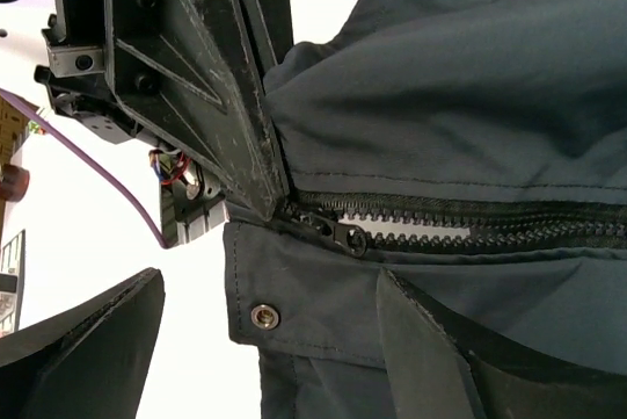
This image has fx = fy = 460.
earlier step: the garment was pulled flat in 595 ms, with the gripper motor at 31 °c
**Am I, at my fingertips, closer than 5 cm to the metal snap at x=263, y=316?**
yes

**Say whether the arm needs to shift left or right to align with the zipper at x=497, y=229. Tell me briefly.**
Confirmed: right.

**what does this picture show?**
a close-up of a robot's black gripper parts around a dark jacket-like garment with a partly open black zipper.

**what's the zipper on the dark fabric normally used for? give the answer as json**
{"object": "zipper", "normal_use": "fastening and unfastening two edges of fabric"}

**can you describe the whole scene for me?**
a dark blue-grey garment with a black zipper and a round metal snap lies over a bright white surface. a black robotic gripper reaches in from the top near the zipper slider, and two more dark fingers show at the bottom edge. on the left there's a purple cable and some colourful wires.

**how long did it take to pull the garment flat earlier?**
595 ms

